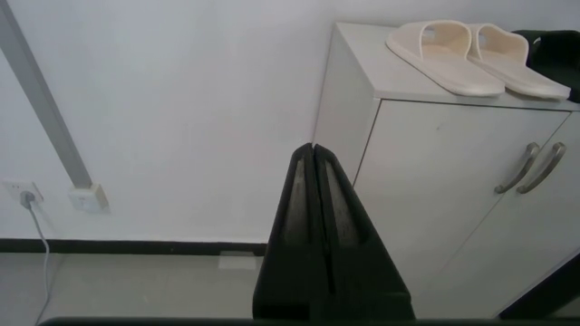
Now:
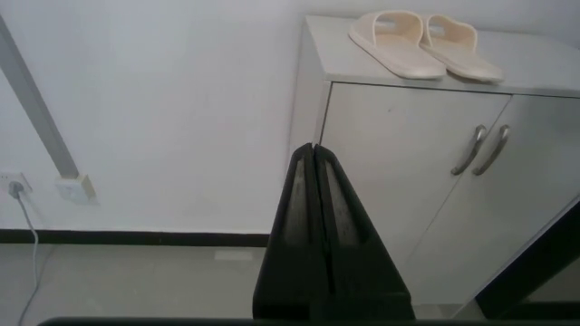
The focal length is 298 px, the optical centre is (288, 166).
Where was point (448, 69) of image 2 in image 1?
[506, 86]
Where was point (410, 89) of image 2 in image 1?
[464, 106]
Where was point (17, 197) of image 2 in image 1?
[29, 207]
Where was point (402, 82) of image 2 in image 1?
[455, 99]
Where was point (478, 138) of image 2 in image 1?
[530, 156]
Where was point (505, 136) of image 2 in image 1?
[558, 154]
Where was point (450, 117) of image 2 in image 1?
[502, 135]
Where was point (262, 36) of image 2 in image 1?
[288, 43]
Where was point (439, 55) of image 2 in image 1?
[492, 70]
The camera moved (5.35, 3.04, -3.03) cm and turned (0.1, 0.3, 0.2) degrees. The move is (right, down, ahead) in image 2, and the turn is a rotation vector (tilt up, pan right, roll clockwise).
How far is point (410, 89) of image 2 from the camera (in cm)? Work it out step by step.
Same point in image 1: (464, 106)
Lens distortion: small
Corrected for the turn = (464, 106) rotated by (-0.1, -0.3, -0.2) degrees = (462, 106)
Disparity in x = 462 - 410 = 52 px
Pixels from centre = 462 - 288 = 174 px
Depth = (focal length * move right - pixels from centre * move ahead) / disparity = (298 * 5.35 - 174 * (-3.03)) / 52 = (1594.3 - (-527.22)) / 52 = 2121.52 / 52 = 40.8 cm
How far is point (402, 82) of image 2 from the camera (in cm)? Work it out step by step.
Same point in image 1: (455, 99)
Lens distortion: small
Corrected for the turn = (455, 99) rotated by (-0.1, -0.3, -0.2) degrees = (453, 99)
Disparity in x = 453 - 402 = 51 px
Pixels from centre = 453 - 288 = 165 px
Depth = (focal length * move right - pixels from centre * move ahead) / disparity = (298 * 5.35 - 165 * (-3.03)) / 51 = (1594.3 - (-499.95)) / 51 = 2094.25 / 51 = 41.1 cm
